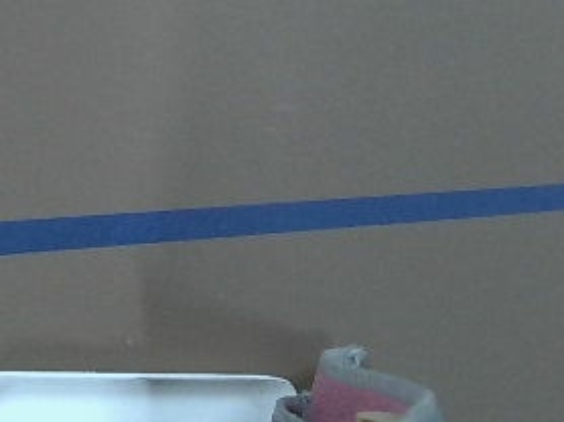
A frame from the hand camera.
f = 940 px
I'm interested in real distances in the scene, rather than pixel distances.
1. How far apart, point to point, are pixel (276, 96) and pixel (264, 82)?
0.6 cm
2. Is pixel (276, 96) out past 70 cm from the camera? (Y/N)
N
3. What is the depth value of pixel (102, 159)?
28.5 cm
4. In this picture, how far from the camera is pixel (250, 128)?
30.9 cm
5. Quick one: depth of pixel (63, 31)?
28.2 cm
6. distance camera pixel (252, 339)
30.6 cm
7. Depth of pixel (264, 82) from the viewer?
31.2 cm
